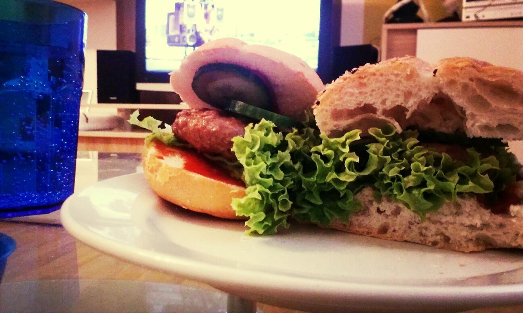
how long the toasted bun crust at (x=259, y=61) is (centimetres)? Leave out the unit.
9.7
